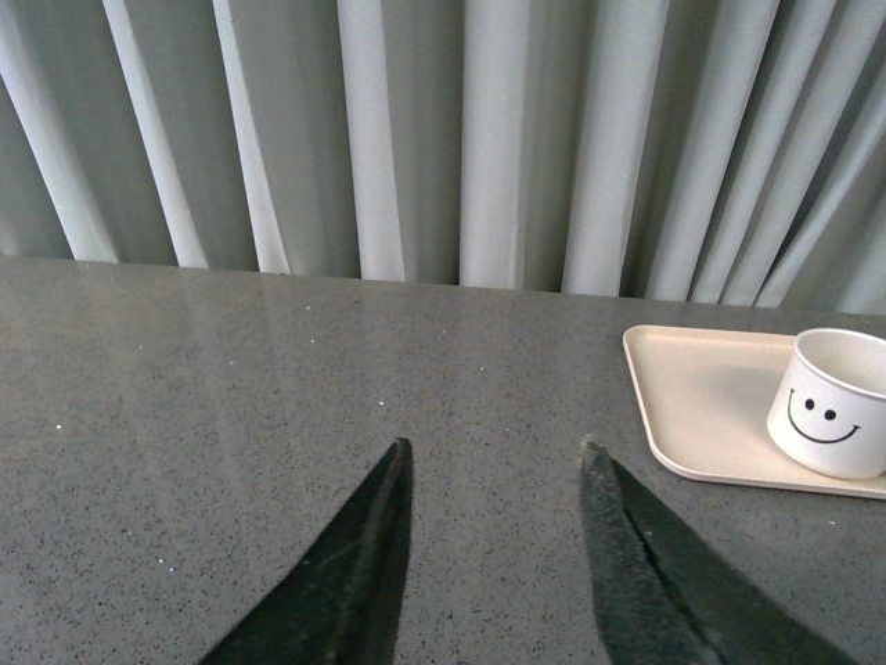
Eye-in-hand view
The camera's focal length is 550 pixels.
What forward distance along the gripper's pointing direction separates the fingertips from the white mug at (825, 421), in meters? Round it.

0.24 meters

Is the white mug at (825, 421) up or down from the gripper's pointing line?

Down

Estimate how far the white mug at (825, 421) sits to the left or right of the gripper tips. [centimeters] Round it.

Right by 28 centimeters

